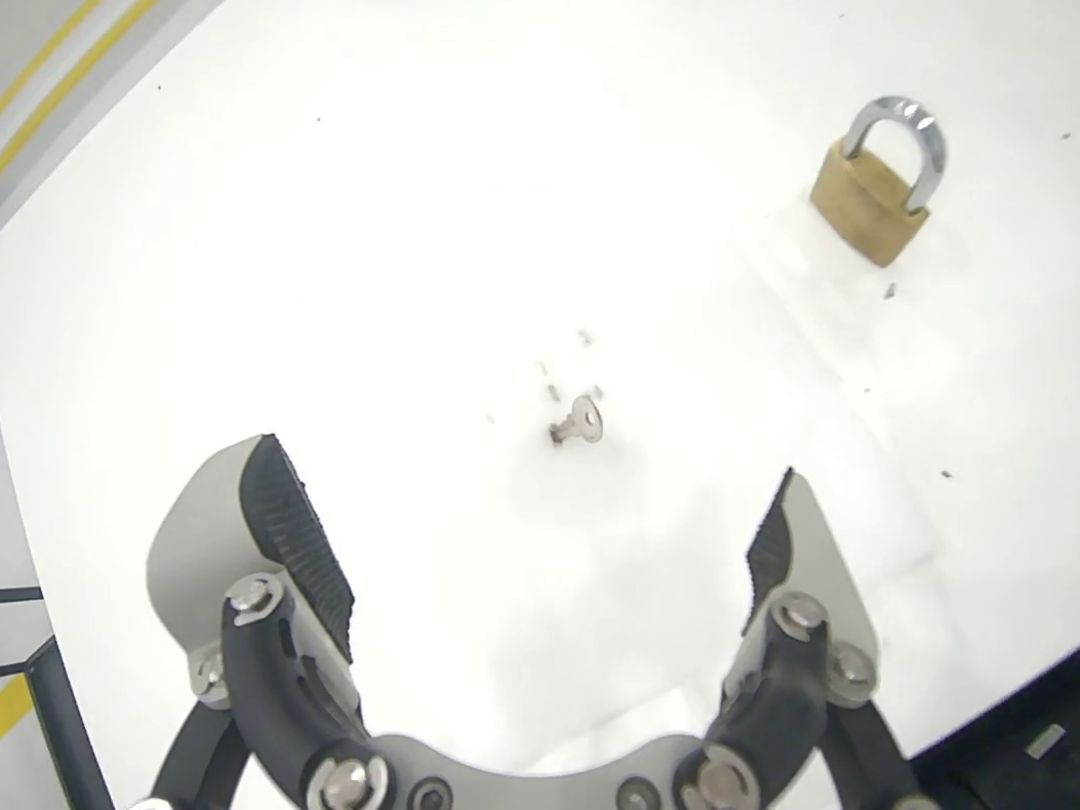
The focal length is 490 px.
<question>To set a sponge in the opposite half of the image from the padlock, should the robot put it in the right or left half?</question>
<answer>left</answer>
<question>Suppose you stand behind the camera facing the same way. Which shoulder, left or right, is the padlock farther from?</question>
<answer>left</answer>
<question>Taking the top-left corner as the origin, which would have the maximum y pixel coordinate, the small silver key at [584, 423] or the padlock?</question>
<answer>the small silver key</answer>
